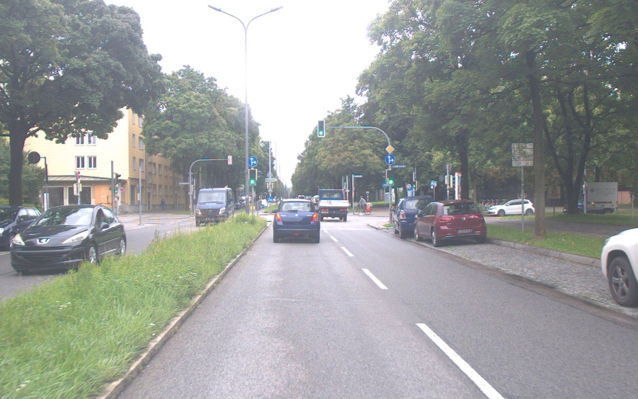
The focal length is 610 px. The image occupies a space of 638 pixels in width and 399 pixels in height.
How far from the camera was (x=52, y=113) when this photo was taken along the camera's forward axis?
26951 mm

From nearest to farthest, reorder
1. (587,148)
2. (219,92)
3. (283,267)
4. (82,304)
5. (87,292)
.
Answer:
(82,304) → (87,292) → (283,267) → (587,148) → (219,92)

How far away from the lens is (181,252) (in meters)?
11.2

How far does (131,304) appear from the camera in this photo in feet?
22.1

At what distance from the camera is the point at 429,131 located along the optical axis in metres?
26.7

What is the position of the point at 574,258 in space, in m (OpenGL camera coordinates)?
(6.11, -1.34, -14.64)

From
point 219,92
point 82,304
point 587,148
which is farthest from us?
point 219,92

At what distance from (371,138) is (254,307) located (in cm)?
6533

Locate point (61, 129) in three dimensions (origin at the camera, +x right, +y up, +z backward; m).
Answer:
(-11.91, 3.10, -27.84)

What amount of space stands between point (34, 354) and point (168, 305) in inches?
102

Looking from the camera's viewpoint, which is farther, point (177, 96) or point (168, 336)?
point (177, 96)

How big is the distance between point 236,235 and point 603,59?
17337mm

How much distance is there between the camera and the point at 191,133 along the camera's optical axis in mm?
70161

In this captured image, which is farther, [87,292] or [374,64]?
[374,64]

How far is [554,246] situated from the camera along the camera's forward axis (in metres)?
16.7

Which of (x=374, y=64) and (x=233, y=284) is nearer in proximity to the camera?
(x=233, y=284)

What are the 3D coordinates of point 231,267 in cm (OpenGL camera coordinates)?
(-186, -137, -1288)

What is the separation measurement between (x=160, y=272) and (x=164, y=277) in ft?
1.12

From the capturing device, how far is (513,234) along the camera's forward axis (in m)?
20.9

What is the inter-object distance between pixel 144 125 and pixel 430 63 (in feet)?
165

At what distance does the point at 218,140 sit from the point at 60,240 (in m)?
56.3

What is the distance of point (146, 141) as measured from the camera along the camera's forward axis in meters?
68.4

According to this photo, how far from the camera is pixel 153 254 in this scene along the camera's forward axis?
10759mm
